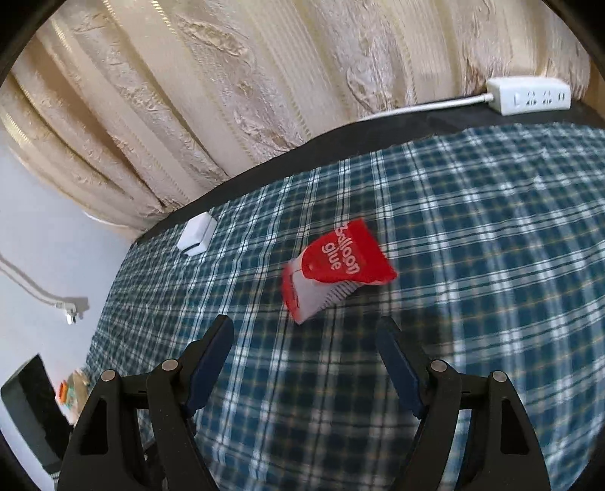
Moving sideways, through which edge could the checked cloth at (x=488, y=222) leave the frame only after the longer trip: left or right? Left.
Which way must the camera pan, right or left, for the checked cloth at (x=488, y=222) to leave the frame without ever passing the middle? Left.
